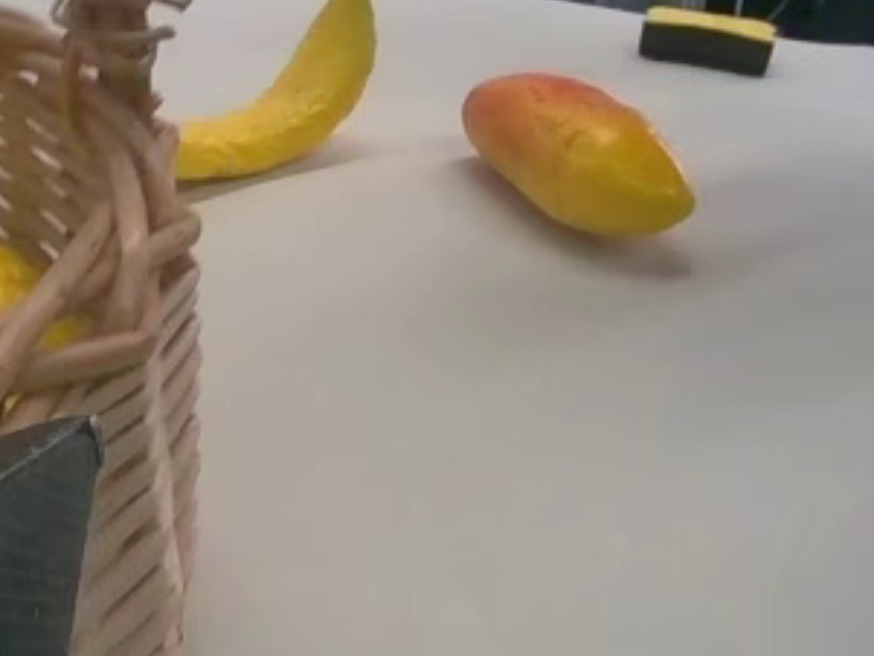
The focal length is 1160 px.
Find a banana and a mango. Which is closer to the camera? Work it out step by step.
Banana: pixel (323, 76), depth ~ 43.7 cm
Mango: pixel (576, 149), depth ~ 39.7 cm
Compare the depths: 39.7 < 43.7
Closer to the camera: mango
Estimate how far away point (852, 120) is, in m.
0.58
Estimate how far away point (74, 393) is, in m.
0.14
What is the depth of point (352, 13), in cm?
42.9
